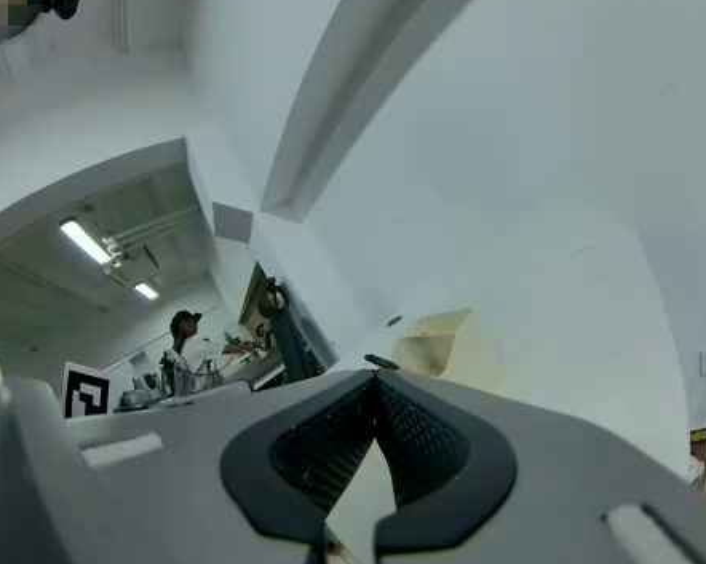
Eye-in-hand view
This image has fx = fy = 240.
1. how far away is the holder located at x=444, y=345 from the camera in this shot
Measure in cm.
28.7
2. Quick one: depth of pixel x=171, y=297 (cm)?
491.8
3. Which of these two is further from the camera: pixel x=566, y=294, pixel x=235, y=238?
pixel x=235, y=238
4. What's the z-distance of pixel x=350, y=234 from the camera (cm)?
91.8
